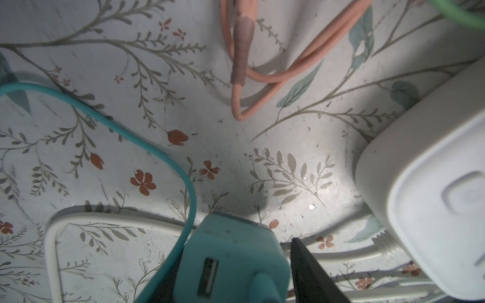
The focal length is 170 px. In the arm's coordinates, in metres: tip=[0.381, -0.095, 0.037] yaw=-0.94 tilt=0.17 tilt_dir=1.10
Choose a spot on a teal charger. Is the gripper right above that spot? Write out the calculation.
Teal charger: at (235, 265)
Going straight down, the gripper lands at: (243, 219)
Error right in the picture ≈ 0.000 m
Error up in the picture ≈ 0.022 m (as if seen from straight overhead; perspective puts the point's pixel below the landing spot)
Picture right, in the arm's axes = (cos(yaw), sin(yaw)) = (cos(-0.94), sin(-0.94)) = (0.590, -0.808)
Picture up, in the arm's axes = (-sin(yaw), cos(yaw)) = (0.808, 0.590)
Move = error right · picture right + error up · picture up = 0.000 · (0.590, -0.808) + 0.022 · (0.808, 0.590) = (0.018, 0.013) m
Target = tip + move = (0.381, -0.095) + (0.018, 0.013) = (0.399, -0.082) m
Distance to move = √(0.018² + 0.013²) = 0.022 m
Lined up (within 0.02 m)? 0.022 ≥ 0.02, so no
